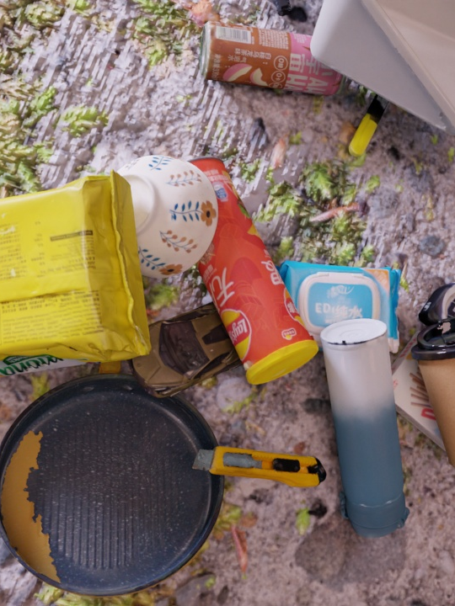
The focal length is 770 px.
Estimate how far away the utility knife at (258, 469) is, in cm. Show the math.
Edges: (194, 459), (325, 474)
True size across the view ≈ 12.6 cm
Apparent size = √((325 − 194)² + (474 − 459)²) = 132 px
Distance = focal length × true size / apparent size = 770 × 12.6 / 132 = 73.5 cm
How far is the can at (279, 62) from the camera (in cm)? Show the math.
Edges: (200, 57), (340, 76)
True size across the view ≈ 14.6 cm
Apparent size = √((340 − 200)² + (76 − 57)²) = 141 px
Distance = focal length × true size / apparent size = 770 × 14.6 / 141 = 79.7 cm
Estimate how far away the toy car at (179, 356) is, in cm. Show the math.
Edges: (133, 373), (226, 330)
True size across the view ≈ 9.6 cm
Apparent size = √((226 − 133)² + (373 − 330)²) = 102 px
Distance = focal length × true size / apparent size = 770 × 9.6 / 102 = 72.5 cm
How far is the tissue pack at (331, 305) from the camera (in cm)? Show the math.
Edges: (278, 271), (400, 280)
True size across the view ≈ 12.5 cm
Apparent size = √((400 − 278)² + (280 − 271)²) = 122 px
Distance = focal length × true size / apparent size = 770 × 12.5 / 122 = 78.9 cm
